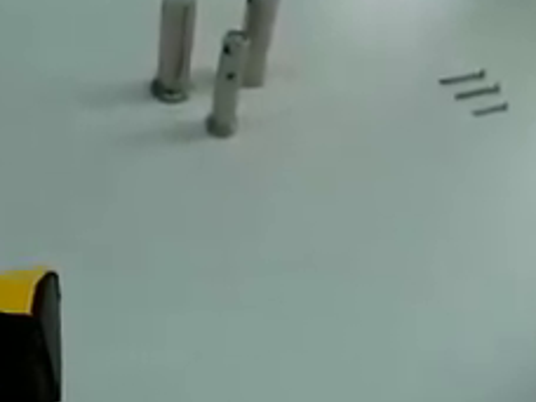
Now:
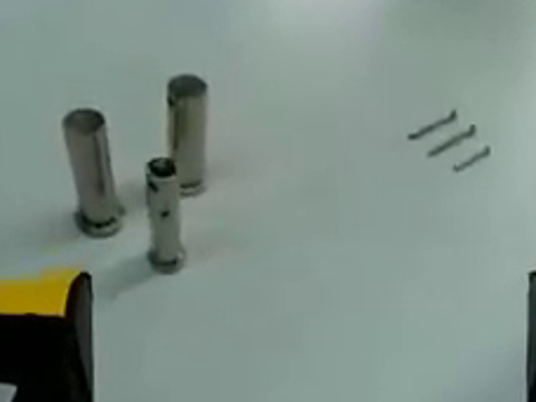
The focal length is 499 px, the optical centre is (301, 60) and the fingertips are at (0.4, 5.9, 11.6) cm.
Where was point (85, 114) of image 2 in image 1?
out of view
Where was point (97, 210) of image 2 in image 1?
[172, 81]
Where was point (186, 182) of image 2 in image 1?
[248, 76]
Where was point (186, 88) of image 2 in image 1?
out of view
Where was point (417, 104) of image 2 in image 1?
[452, 61]
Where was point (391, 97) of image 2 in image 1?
[432, 51]
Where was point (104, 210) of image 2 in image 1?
[177, 83]
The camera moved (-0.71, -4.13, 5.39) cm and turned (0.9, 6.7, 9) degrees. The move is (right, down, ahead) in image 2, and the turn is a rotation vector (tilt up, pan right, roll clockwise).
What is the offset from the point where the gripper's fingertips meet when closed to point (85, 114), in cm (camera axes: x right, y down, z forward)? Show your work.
Match in image 1: out of view, so can't triangulate
Estimated depth ≈ 20.1 cm
Right of the camera ≈ -9.3 cm
Down from the camera ≈ 2.3 cm
Offset = (right, down, depth) − fingertips = (-9.3, 2.3, 20.1) − (0.4, 5.9, 11.6) = (-9.7, -3.6, 8.5) cm
Between the fingers? no
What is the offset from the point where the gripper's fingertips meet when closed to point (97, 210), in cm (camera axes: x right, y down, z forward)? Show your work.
Match in image 1: (172, 81)
Lens distortion: too large to triangulate
Estimated depth ≈ 21.5 cm
Right of the camera ≈ -9.7 cm
Down from the camera ≈ 7.1 cm
Offset = (right, down, depth) − fingertips = (-9.7, 7.1, 21.5) − (0.4, 5.9, 11.6) = (-10.1, 1.2, 9.9) cm
Between the fingers? no
